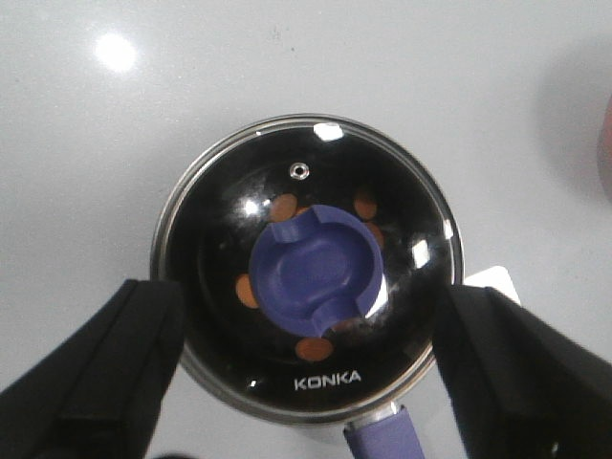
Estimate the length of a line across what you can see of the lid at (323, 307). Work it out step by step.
Actual span ≈ 16.9 cm
Opposite edges: (259, 122), (360, 413)
Apparent span = √((360 − 259)² + (413 − 122)²) = 308 px
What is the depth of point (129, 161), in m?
0.344
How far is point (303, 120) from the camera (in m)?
0.267
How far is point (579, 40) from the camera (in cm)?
37.7
